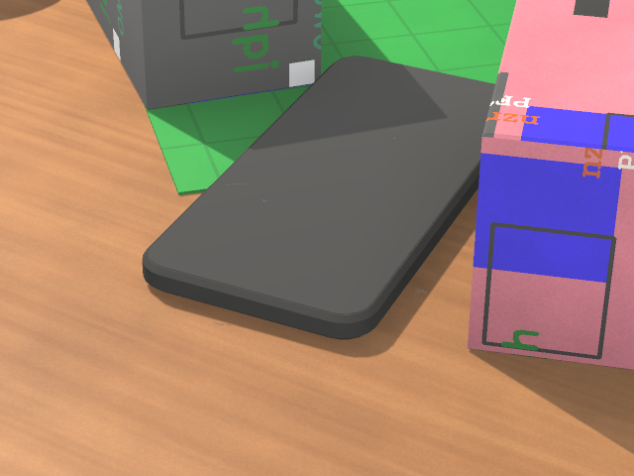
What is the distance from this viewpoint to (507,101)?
1.409ft

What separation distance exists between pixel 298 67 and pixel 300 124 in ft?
0.14

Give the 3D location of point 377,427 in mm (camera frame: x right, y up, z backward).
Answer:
(15, -48, -424)

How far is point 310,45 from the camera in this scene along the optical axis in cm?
56.9

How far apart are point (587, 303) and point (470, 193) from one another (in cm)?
8.5

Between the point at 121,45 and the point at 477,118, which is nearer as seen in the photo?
the point at 477,118

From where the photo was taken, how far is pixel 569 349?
444mm

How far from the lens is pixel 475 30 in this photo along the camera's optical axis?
0.62 meters

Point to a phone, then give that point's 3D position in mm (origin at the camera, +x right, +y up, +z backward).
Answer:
(332, 200), at (5, 11, -498)

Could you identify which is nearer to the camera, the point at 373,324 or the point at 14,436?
the point at 14,436

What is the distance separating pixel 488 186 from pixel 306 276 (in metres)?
0.07

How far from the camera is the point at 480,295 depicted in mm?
441

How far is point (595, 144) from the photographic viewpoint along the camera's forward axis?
41.1 centimetres

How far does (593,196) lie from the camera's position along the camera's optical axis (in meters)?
0.42

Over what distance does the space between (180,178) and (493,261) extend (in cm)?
12.9

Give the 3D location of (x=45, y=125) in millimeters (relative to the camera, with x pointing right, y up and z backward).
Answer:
(-90, 37, -555)

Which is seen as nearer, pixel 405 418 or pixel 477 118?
pixel 405 418

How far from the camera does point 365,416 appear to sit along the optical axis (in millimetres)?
428
